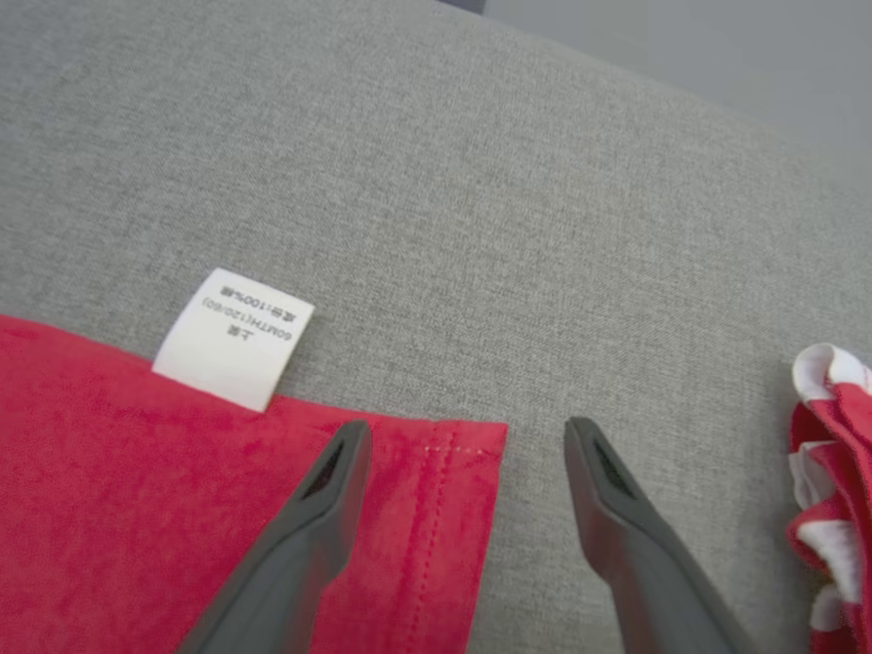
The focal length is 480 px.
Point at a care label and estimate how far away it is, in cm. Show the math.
Position in the image: (233, 338)
Opposite edges: (209, 393), (257, 282)
Size in the image = √((257 - 209)² + (393 - 282)²) = 121 px
True size ≈ 2.8 cm
Distance = focal length · true size / size in the image = 480 · 2.8 / 121 = 11.1 cm
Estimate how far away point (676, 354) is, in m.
0.149
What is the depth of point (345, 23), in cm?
18.4
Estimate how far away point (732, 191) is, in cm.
19.3
